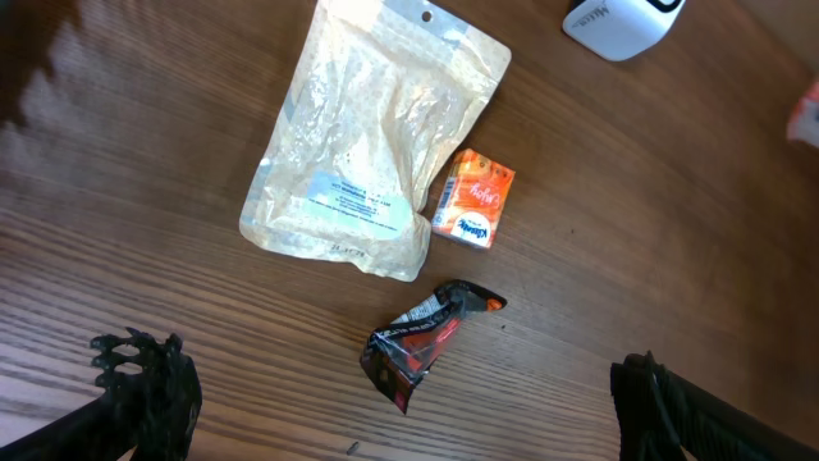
Input: Is my end effector aligned on the white packet at x=399, y=72 inside 3 cm?
Output: nope
